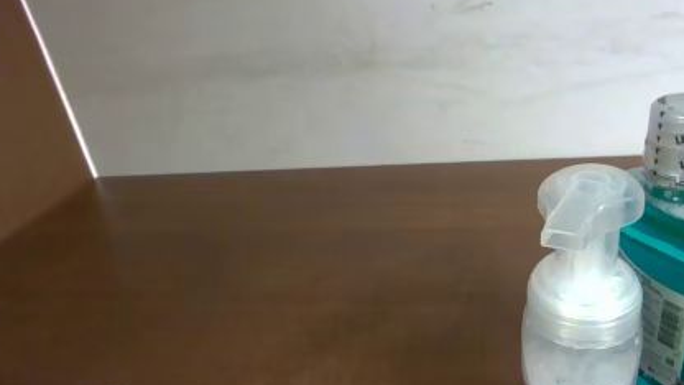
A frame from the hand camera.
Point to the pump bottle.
(579, 377)
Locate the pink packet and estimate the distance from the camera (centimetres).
not in this picture
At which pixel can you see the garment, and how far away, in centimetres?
garment not found
